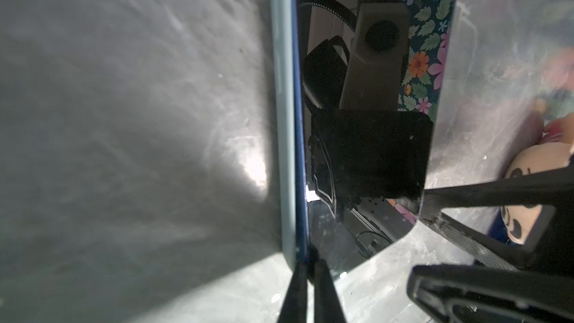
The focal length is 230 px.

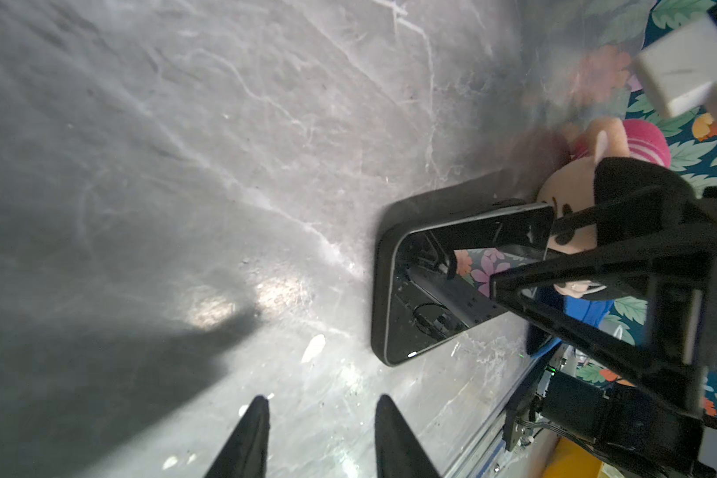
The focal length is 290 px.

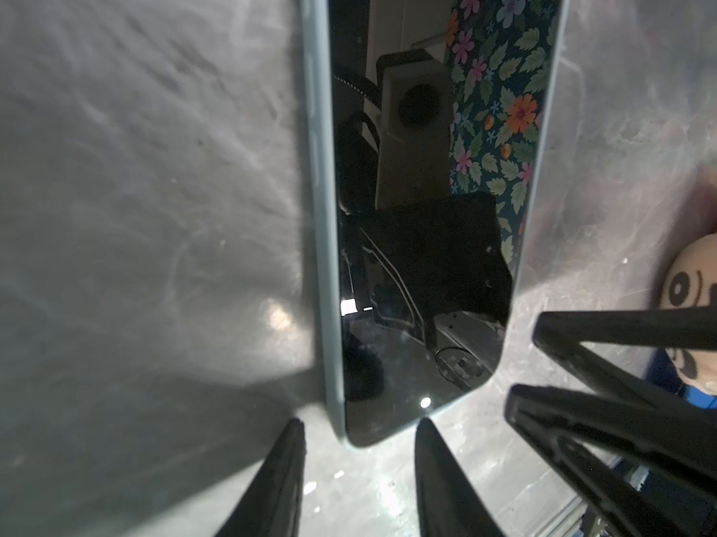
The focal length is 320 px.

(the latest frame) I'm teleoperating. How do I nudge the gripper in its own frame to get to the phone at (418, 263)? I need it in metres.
right: 0.017 m, up: 0.044 m, forward: 0.020 m
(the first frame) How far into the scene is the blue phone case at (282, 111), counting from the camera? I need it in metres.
around 0.079 m
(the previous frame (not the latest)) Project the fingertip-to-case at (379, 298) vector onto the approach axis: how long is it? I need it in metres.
around 0.061 m
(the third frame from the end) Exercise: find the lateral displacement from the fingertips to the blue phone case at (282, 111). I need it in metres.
left: 0.010 m
